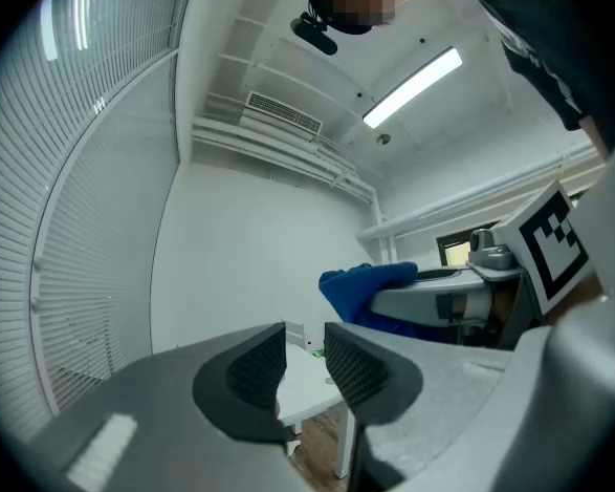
Is the spot at pixel [347, 115] more distant from the camera than 0.9 metres? yes
Depth estimate for the spot at pixel [285, 182], please. (Unit: m) 2.40 metres
In the actual world, the spot at pixel [260, 359] is how far from the spot at pixel [178, 195]? (Unit: m) 2.08 metres
how far away is the spot at pixel [285, 182] from the spot at pixel [419, 297]
(Unit: m) 2.57 metres
Say the depth of the spot at pixel [178, 195]. (Unit: m) 1.44 metres
